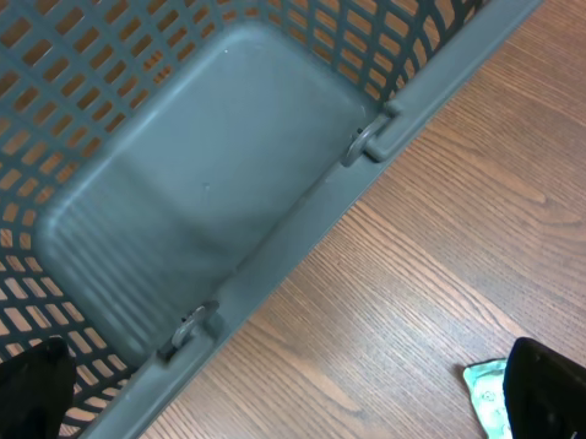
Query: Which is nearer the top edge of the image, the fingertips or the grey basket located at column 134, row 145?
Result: The grey basket located at column 134, row 145 is nearer the top of the image than the fingertips.
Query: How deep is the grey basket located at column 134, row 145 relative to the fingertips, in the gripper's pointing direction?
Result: The grey basket: 37.1 centimetres.
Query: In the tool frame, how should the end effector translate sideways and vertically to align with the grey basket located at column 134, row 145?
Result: Go 15.5 centimetres to the left and 4.7 centimetres down.
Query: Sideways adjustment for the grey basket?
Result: Probably 15.5 centimetres to the left.
